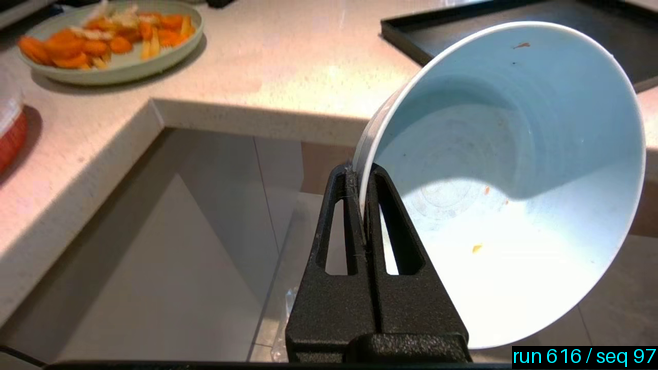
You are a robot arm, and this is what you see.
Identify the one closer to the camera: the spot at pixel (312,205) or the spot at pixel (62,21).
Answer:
The spot at pixel (62,21).
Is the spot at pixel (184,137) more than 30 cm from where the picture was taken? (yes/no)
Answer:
Yes.
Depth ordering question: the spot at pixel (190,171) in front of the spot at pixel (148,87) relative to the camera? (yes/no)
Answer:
No.
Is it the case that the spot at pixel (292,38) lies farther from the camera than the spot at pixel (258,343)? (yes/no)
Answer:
No.
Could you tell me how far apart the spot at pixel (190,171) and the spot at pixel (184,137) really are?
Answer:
Around 5.1 cm.
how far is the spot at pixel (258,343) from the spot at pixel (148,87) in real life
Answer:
Around 80.7 cm.
